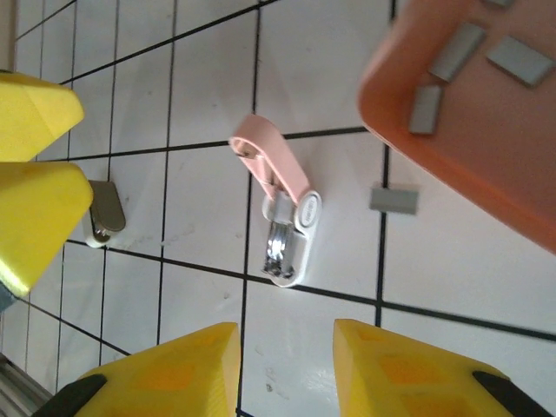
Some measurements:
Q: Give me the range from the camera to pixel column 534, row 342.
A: 15.3 centimeters, roughly.
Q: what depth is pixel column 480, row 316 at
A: Pixel column 480, row 316 sits about 16.5 centimeters away.
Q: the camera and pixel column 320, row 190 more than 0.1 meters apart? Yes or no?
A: yes
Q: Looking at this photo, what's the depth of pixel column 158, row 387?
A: The camera is 6.2 centimeters from pixel column 158, row 387.
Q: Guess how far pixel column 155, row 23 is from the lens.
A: It's about 32.6 centimeters away.
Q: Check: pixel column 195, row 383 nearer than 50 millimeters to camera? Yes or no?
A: no
